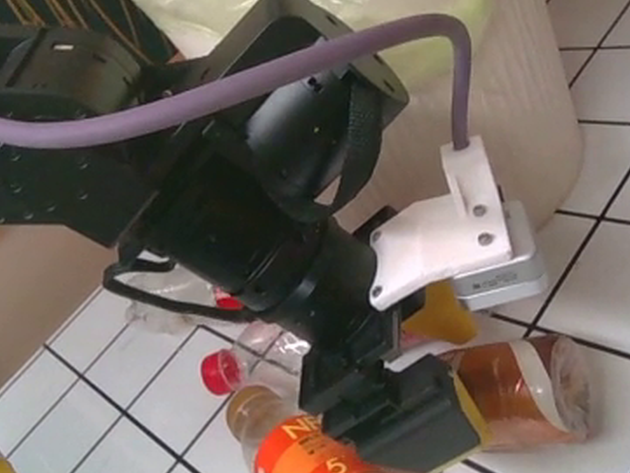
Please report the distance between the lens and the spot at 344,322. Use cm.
31.5 centimetres, roughly.

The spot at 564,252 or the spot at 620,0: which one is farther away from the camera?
The spot at 620,0.

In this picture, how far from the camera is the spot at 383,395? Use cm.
Roughly 31.0 centimetres from the viewpoint.

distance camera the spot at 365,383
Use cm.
The spot at 365,383 sits about 30.8 centimetres away.

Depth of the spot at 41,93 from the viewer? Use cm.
Maybe 23.8 centimetres.

